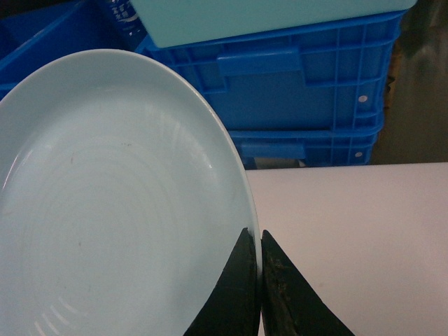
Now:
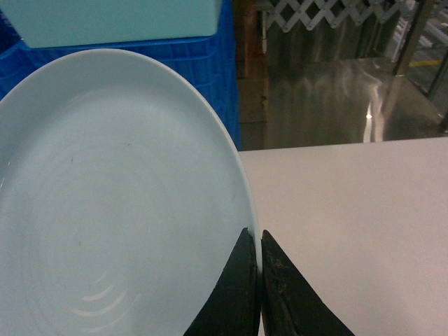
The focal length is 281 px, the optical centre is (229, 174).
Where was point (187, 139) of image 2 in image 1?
moved
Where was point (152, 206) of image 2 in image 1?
moved
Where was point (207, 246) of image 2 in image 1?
moved
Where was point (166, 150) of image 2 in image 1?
moved
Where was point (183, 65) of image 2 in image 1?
[349, 56]
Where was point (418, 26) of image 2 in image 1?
out of view
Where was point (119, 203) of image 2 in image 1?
moved
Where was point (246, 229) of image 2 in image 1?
on the gripper
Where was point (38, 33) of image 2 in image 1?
[170, 29]
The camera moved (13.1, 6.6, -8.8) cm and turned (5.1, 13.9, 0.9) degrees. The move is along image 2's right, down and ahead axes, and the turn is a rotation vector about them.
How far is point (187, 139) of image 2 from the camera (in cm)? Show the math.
Match in image 1: it moved, so can't triangulate
Depth by eye ≈ 11.8 cm
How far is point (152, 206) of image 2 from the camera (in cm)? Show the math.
Match in image 1: it moved, so can't triangulate
Depth by eye ≈ 12.3 cm
